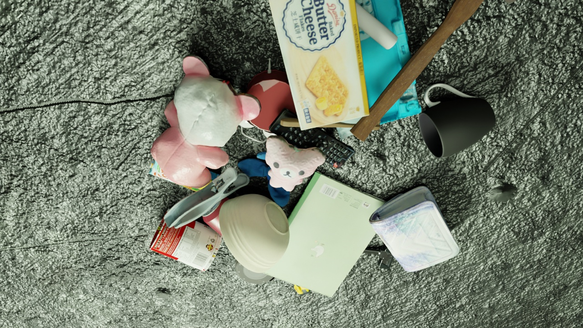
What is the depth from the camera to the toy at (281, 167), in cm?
74.6
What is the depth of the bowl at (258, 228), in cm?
76.6
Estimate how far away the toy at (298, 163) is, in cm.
68.0
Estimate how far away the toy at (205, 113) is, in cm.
67.6
